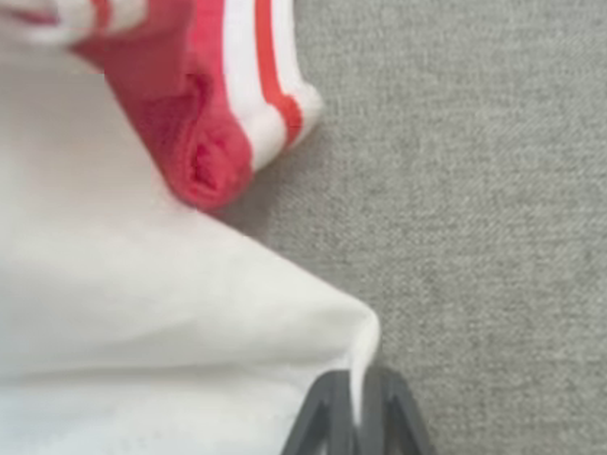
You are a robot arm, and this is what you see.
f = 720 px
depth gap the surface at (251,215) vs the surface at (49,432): 2.3 centimetres
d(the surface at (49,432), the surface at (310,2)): 10.7 centimetres
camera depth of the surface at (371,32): 15.5 centimetres
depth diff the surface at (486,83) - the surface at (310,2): -2.8 centimetres
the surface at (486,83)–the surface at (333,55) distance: 3.2 centimetres
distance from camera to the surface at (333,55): 15.1 centimetres
